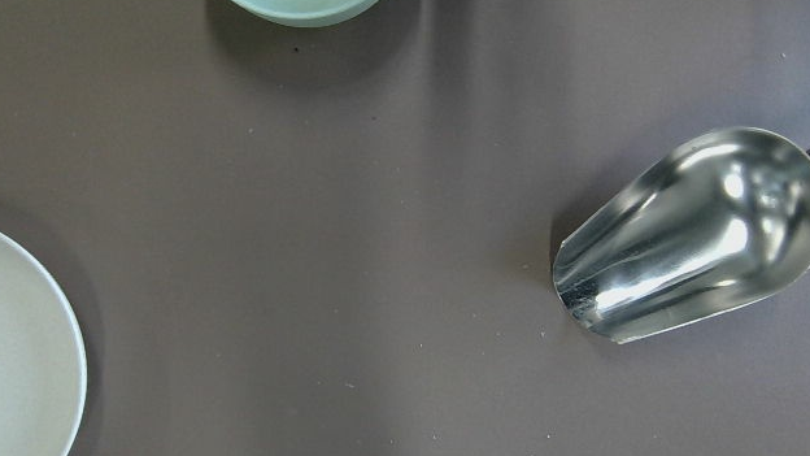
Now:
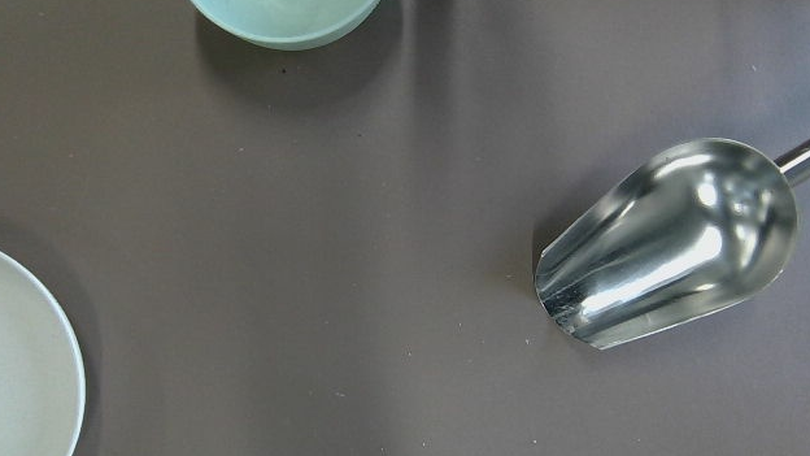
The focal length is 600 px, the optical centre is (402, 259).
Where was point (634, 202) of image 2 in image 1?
[657, 192]
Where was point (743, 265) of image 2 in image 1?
[769, 260]
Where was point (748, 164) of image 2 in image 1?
[778, 154]
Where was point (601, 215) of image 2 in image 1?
[623, 206]
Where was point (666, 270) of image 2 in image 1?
[688, 264]
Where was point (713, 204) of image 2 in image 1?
[739, 196]
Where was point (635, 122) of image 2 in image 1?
[659, 110]
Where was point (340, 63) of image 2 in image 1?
[355, 42]
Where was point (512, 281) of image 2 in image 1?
[528, 272]
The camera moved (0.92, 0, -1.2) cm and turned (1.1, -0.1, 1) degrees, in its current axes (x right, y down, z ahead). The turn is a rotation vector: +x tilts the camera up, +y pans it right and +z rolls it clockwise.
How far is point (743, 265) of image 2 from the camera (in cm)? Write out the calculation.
In image 1: (769, 260)
Lens distortion: small
Without the rotation = (769, 260) rotated by (-1.1, 0.1, -1) degrees = (771, 265)
Parallax in x = 771 − 743 = 28 px
Pixels from centre = 771 − 402 = 369 px
Depth = (focal length × move right − pixels from centre × move ahead) ÷ parallax = (600 × 0.92 − 369 × (-1.2)) ÷ 28 = (552 − (-442.8)) ÷ 28 = 994.8 ÷ 28 = 35.5 cm
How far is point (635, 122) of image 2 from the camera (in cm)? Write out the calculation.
In image 1: (659, 110)
Lens distortion: small
Without the rotation = (659, 110) rotated by (-1.1, 0.1, -1) degrees = (657, 118)
Parallax in x = 657 − 635 = 22 px
Pixels from centre = 657 − 402 = 255 px
Depth = (focal length × move right − pixels from centre × move ahead) ÷ parallax = (600 × 0.92 − 255 × (-1.2)) ÷ 22 = (552 − (-306)) ÷ 22 = 858 ÷ 22 = 39.0 cm
